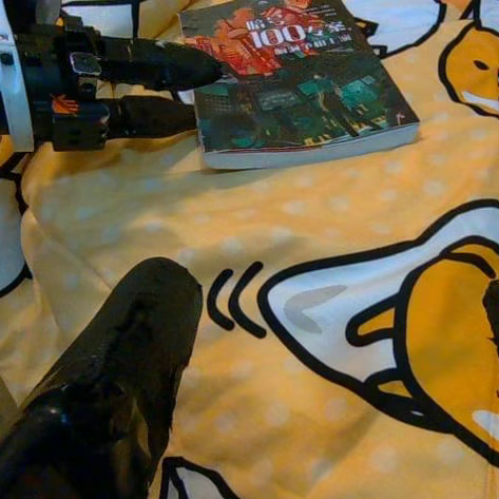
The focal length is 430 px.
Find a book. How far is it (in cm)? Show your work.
Position in the image: (290, 84)
Endpoints: (194, 94), (381, 63)
Size in pixels = √((381 − 194)² + (94 − 63)²) = 190 px
Actual size ≈ 14.0 cm
Distance from the camera = focal length × actual size ÷ size in pixels = 430 × 14.0 ÷ 190 = 31.7 cm
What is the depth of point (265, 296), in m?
0.231
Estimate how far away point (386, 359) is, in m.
0.200
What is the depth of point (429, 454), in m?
0.178
